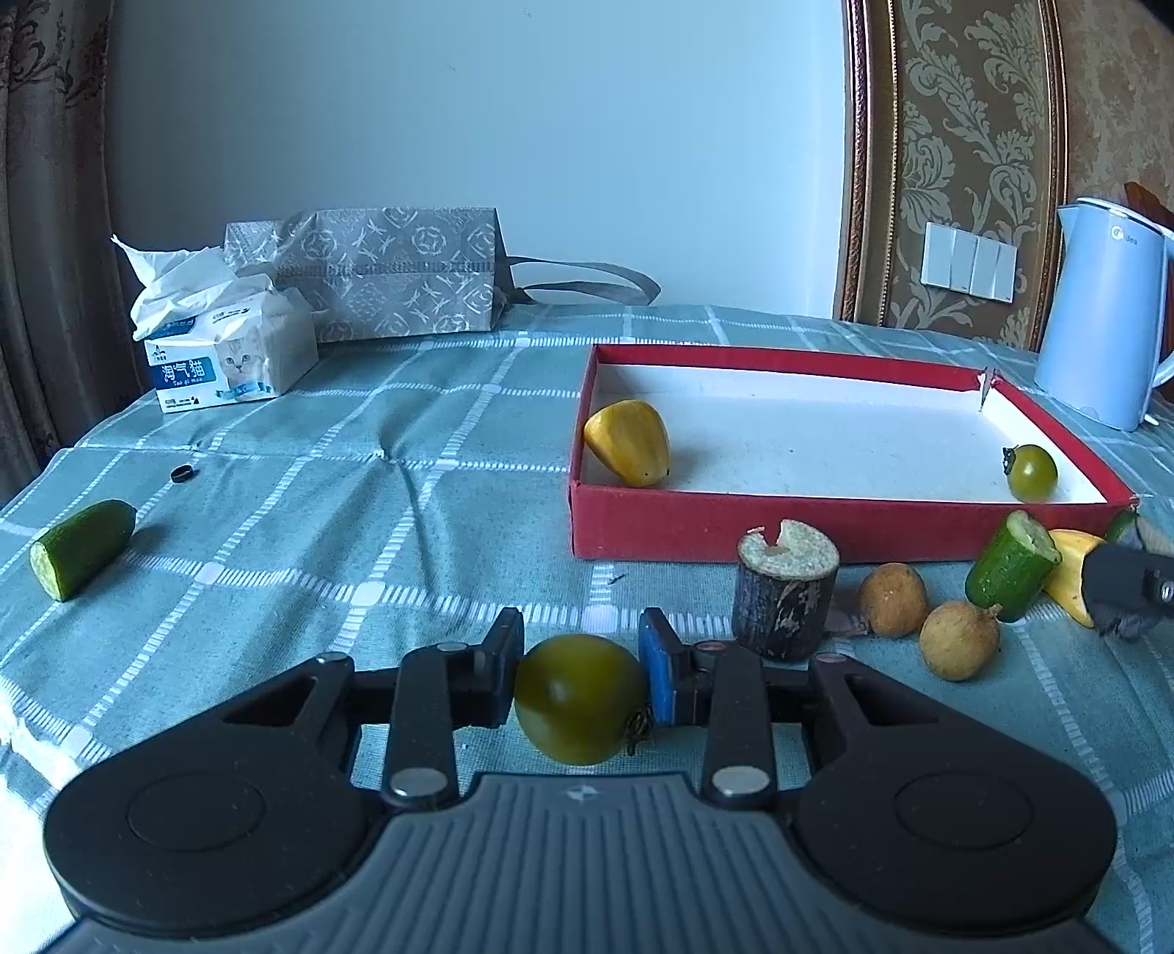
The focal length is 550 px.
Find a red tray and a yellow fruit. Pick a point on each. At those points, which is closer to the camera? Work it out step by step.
Red tray: at (685, 524), depth ≈ 20.3 cm
Yellow fruit: at (630, 442), depth ≈ 24.0 cm
Compare the depths: 20.3 < 24.0
Closer: red tray
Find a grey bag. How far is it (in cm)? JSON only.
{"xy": [388, 271], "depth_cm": 46.4}
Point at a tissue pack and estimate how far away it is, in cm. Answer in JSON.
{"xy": [227, 352], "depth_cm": 35.1}
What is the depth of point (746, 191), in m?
0.65
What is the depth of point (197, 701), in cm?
14.8
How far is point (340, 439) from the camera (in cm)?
31.2
